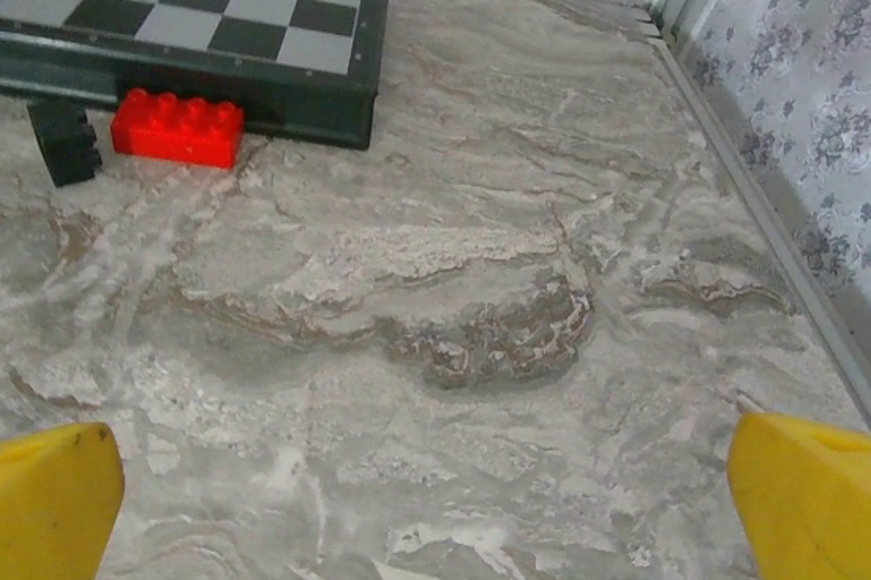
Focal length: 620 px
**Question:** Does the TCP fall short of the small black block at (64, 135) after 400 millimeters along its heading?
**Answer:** no

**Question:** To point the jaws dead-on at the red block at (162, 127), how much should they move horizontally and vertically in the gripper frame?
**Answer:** 137 millimeters left, 25 millimeters down

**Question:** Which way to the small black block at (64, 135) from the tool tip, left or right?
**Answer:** left

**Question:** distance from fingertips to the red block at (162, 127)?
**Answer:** approximately 284 millimeters

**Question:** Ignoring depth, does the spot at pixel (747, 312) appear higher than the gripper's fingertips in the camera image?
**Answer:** yes

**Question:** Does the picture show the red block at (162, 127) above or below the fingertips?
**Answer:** above

